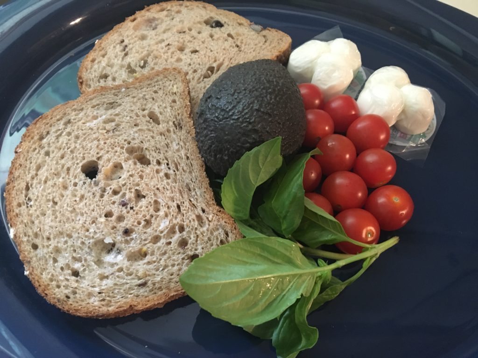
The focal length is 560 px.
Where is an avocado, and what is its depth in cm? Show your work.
Position in the image: (249, 113)
Endpoints: (198, 146), (295, 82)
Apparent size = sqrt((295 - 198)**2 + (146 - 82)**2) = 116 px
Real size ~ 5.6 cm
Distance = focal length * real size / apparent size = 560 * 5.6 / 116 = 27.0 cm
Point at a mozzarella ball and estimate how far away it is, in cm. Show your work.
Position in the image: (415, 110)
Endpoints: (411, 134), (419, 86)
Apparent size = sqrt((419 - 411)**2 + (134 - 86)**2) = 49 px
Real size ~ 2.6 cm
Distance = focal length * real size / apparent size = 560 * 2.6 / 49 = 29.7 cm
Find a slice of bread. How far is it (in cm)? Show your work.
Position in the image: (114, 198)
Endpoints: (83, 315), (148, 74)
Apparent size = sqrt((148 - 83)**2 + (315 - 74)**2) = 250 px
Real size ~ 12.2 cm
Distance = focal length * real size / apparent size = 560 * 12.2 / 250 = 27.3 cm
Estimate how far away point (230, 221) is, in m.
0.276
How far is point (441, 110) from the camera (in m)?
0.328
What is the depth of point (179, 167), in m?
0.286
